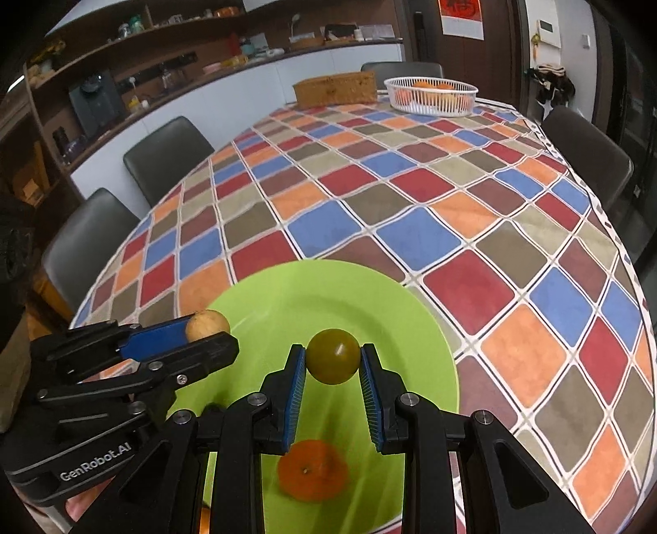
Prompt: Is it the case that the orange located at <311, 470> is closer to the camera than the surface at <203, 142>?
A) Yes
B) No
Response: A

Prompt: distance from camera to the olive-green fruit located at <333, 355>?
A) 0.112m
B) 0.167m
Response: A

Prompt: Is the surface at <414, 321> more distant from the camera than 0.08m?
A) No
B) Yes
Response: B

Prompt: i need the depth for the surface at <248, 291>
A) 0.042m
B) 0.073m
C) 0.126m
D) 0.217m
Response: D

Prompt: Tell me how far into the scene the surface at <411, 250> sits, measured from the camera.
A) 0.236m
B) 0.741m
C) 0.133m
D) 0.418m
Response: A

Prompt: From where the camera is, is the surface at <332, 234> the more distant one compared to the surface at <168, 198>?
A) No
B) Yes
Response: A

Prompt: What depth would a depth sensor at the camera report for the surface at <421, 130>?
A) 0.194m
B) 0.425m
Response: B

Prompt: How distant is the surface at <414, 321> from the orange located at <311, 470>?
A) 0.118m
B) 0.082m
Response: A

